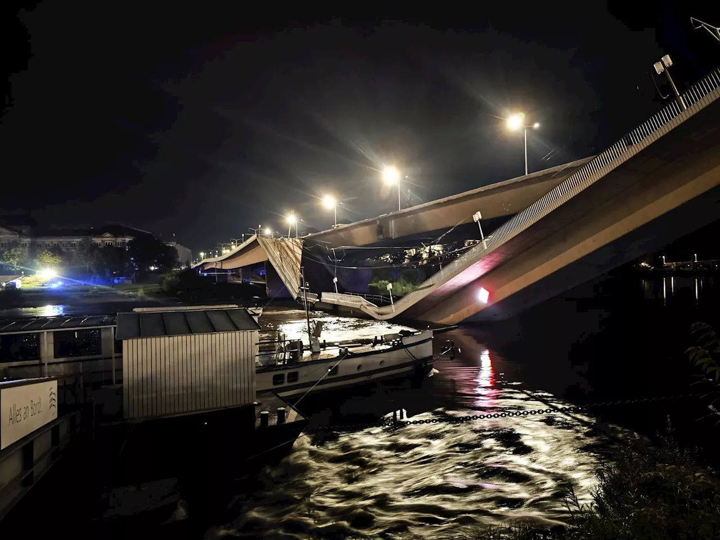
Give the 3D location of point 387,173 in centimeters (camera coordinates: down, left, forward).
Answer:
(-1125, -318, 4650)

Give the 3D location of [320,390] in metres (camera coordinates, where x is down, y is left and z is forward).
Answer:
(5.51, 1.79, 18.22)

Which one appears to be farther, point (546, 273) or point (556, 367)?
point (546, 273)

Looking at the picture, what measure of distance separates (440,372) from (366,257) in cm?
4906

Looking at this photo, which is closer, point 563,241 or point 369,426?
point 369,426

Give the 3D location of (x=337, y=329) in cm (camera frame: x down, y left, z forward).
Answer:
(554, 211, 3684)

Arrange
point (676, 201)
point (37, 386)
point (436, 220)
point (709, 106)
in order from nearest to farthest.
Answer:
point (37, 386)
point (709, 106)
point (676, 201)
point (436, 220)

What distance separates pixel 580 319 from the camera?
133 ft

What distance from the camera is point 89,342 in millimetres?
15023

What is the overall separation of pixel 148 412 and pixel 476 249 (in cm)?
2567

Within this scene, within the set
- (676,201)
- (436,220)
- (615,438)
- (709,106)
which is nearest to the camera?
(615,438)

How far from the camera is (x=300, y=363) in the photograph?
17.4 metres

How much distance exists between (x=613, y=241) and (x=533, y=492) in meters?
23.4

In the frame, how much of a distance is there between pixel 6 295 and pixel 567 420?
282 feet

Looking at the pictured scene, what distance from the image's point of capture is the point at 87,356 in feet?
45.1

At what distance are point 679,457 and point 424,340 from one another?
1336 centimetres

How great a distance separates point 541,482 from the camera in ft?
35.0

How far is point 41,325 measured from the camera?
1341cm

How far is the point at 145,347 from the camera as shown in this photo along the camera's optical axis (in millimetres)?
11680

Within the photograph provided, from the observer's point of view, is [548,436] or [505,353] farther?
[505,353]

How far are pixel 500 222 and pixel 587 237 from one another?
29593 millimetres

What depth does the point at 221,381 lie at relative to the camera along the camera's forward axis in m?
12.7

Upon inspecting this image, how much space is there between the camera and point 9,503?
8.63m
